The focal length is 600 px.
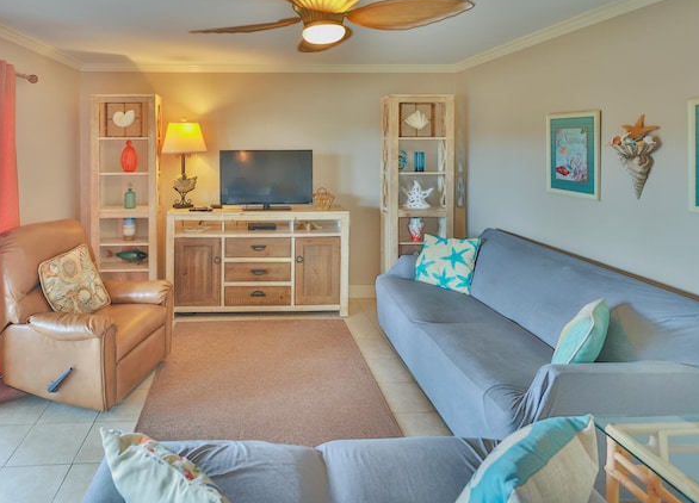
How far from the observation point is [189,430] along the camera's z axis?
10.4 feet

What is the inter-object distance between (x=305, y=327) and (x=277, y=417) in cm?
181

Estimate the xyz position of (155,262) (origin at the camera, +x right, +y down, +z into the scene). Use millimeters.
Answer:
(-1703, 99, 5283)

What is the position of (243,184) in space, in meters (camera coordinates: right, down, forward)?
(-0.99, -0.63, 5.61)

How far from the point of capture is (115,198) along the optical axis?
572cm

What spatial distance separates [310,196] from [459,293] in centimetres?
193

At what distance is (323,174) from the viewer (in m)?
6.05

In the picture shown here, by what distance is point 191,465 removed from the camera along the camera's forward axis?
5.08 ft

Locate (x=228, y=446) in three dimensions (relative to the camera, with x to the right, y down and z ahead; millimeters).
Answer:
(-406, 653, 2025)

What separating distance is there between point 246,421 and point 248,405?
0.68ft

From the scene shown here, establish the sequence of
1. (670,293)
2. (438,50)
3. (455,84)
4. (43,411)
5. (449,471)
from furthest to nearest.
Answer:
(455,84) → (438,50) → (43,411) → (670,293) → (449,471)

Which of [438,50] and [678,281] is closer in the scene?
[678,281]

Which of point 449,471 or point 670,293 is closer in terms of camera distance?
point 449,471

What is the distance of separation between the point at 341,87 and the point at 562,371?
4281mm

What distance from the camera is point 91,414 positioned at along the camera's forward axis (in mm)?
3354

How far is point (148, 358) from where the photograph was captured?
3.82 meters

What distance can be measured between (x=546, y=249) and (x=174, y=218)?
3.13 meters

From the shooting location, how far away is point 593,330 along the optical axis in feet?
8.15

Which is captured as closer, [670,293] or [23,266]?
[670,293]

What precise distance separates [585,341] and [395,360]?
78.4 inches

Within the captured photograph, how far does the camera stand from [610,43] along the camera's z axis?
11.5 ft

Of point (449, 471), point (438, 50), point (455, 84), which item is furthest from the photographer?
point (455, 84)

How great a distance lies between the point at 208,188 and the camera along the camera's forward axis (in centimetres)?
590
